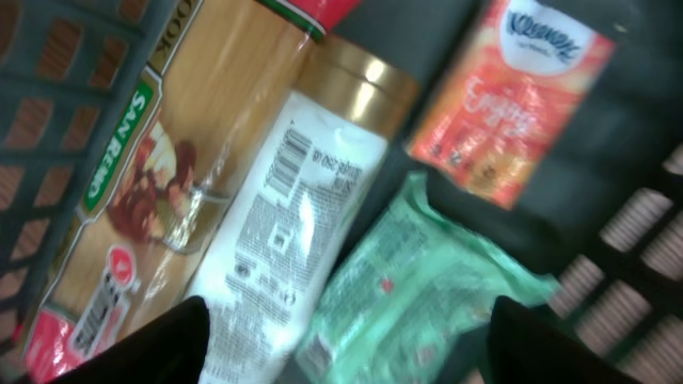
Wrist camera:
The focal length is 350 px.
With fingers that open to 3.7 cm, is the gold cap located at (366, 91) too wide for the gripper to close around it? Return JSON.

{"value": false}

To get the orange packet over to the gold cap located at (366, 91), would it have to go right or left in the image? Return JSON.

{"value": "left"}

With the pale green bag located at (423, 277) as the goal, is the required motion of the orange packet to the left or to the right in the image? Return JSON.

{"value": "left"}

